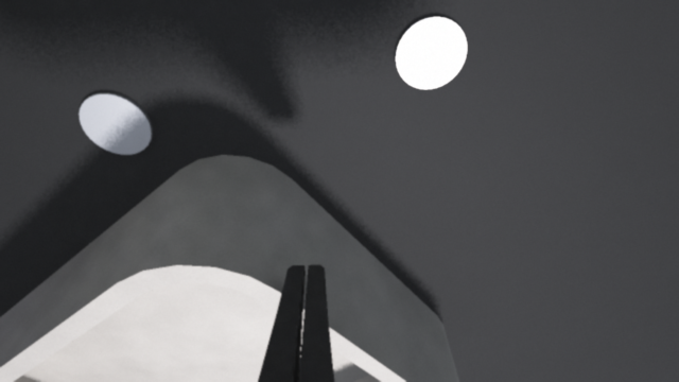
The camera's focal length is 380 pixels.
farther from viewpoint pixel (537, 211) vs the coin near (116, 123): pixel (537, 211)
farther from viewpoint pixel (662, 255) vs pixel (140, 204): pixel (662, 255)
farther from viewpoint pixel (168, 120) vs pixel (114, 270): pixel (168, 120)
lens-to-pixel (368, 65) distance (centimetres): 13.6
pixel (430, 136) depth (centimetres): 15.4
